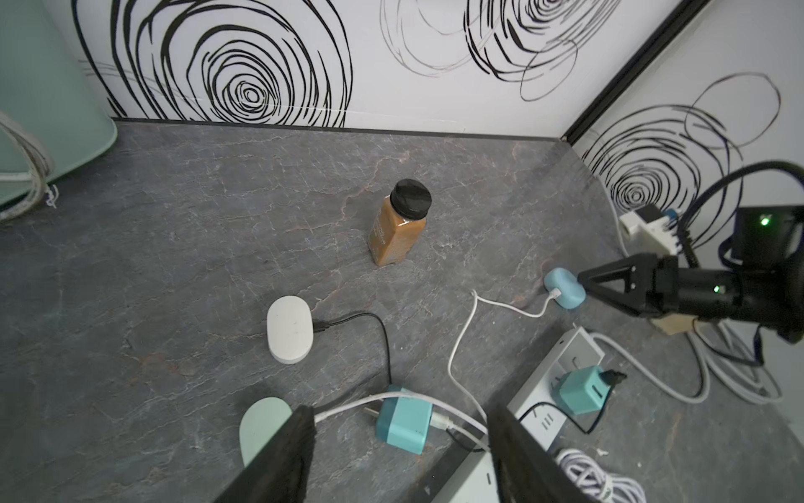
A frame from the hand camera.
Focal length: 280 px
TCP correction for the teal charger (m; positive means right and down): [0.005, 0.154]
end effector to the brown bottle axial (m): 0.216
